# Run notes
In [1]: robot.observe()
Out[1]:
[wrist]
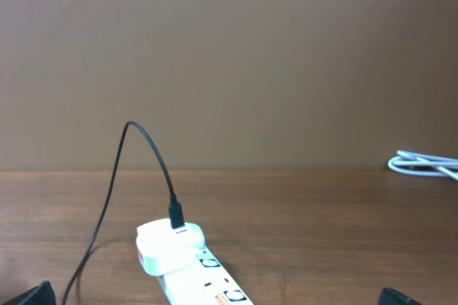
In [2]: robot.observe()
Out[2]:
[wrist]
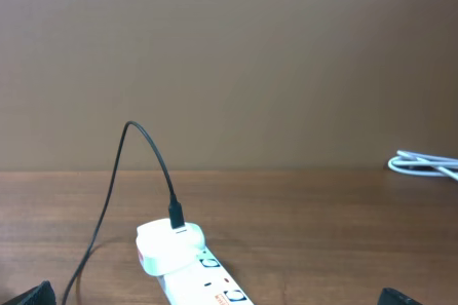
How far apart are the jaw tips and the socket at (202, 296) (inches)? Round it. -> 9 inches
